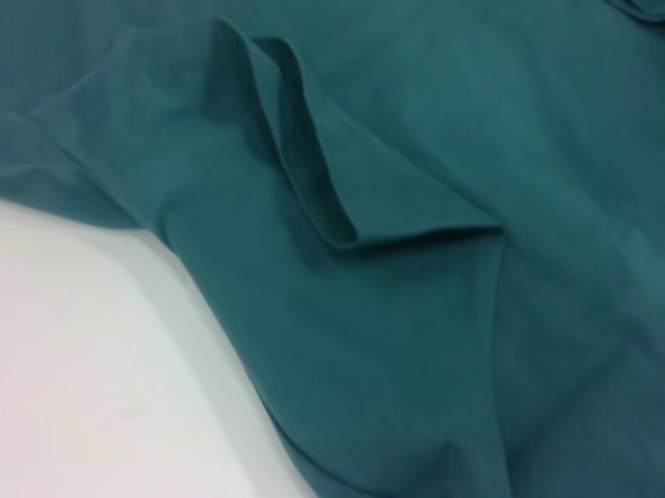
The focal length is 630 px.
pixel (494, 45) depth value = 0.314 metres
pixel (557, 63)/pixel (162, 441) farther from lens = pixel (557, 63)
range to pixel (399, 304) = 0.243 metres
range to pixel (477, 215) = 0.257 metres
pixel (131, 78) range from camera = 0.285 metres
